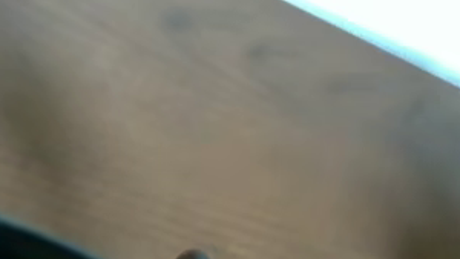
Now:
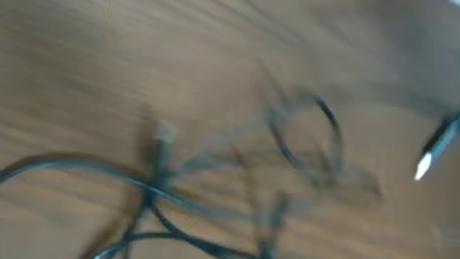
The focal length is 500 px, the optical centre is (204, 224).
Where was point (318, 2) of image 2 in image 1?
[324, 82]
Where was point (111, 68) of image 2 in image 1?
[150, 139]
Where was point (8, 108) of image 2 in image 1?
[66, 172]
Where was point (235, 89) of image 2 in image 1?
[255, 157]
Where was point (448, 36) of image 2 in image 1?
[440, 109]
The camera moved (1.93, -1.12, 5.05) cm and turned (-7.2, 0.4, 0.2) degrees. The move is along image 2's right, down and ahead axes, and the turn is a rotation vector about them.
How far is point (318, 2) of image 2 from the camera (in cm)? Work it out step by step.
Same point in image 1: (324, 82)
Lens distortion: small
Without the rotation = (324, 82) rotated by (7.2, -0.4, -0.2) degrees = (325, 11)
Parallax in y = 11 - 2 = 9 px, too small to triangulate
Depth by eye ≈ 49.5 cm
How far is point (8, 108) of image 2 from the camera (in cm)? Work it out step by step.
Same point in image 1: (66, 172)
Lens distortion: small
Without the rotation = (66, 172) rotated by (7.2, -0.4, -0.2) degrees = (59, 108)
Parallax in x = 59 - 8 = 51 px
Pixels from centre = 59 - 204 = -145 px
Depth = (focal length · move right - pixels from centre · move ahead) / parallax = (500 · 1.93 - (-145) · 5.05) / 51 = (965 - (-732.25)) / 51 = 1697.25 / 51 = 33.3 cm
